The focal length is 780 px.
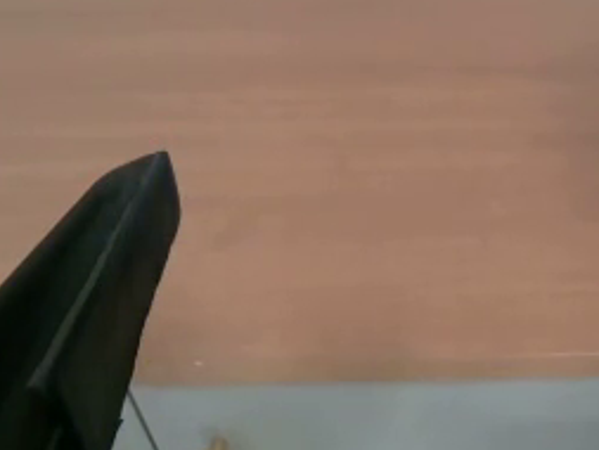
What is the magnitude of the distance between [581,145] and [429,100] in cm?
10.6

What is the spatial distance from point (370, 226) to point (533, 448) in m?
0.148

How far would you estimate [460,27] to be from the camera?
0.570m

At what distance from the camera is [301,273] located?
0.398 m

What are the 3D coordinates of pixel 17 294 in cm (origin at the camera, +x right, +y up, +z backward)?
(-3.3, -0.8, -9.6)

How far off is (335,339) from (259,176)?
0.441ft

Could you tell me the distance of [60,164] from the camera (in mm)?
494

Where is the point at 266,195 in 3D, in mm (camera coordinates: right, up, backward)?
(-17, 17, -448)

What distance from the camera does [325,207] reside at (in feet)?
1.426

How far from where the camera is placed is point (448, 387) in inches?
13.70

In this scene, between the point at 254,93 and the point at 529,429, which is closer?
the point at 529,429

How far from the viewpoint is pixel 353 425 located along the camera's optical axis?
37.9 cm

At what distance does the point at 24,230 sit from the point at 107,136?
0.090 metres

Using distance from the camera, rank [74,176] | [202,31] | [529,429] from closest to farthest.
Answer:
[529,429] < [74,176] < [202,31]

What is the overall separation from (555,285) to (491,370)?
61mm

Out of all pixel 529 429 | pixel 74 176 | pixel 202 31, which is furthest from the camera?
pixel 202 31

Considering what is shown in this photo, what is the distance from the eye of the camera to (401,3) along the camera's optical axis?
60.8 centimetres

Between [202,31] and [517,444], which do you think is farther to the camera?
[202,31]

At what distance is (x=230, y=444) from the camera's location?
1.308 feet

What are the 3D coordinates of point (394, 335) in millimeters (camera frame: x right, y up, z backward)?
(46, -52, -360)

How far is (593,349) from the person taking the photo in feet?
1.110

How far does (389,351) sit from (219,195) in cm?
15.2

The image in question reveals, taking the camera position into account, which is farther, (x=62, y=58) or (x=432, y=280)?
(x=62, y=58)
